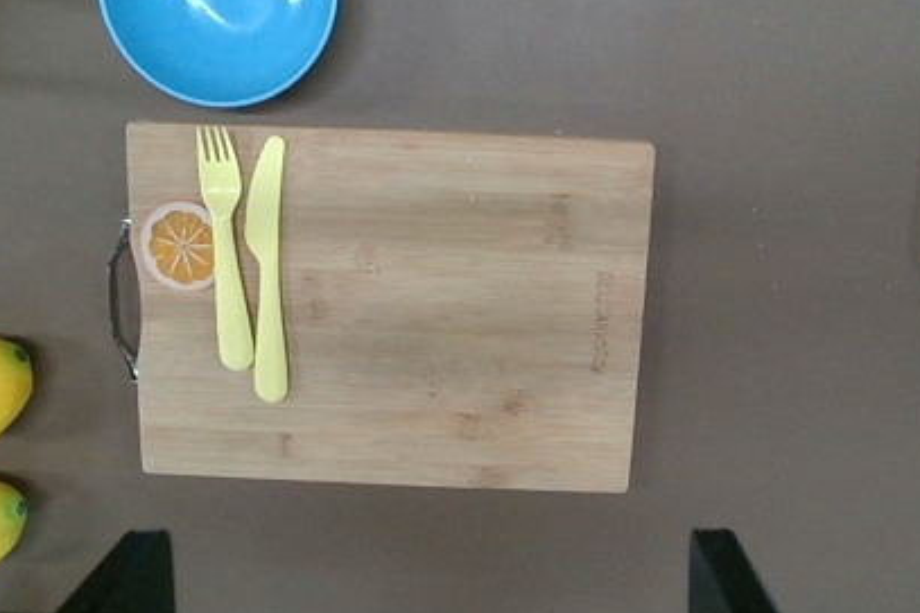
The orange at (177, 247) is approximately 4.5 cm in width.
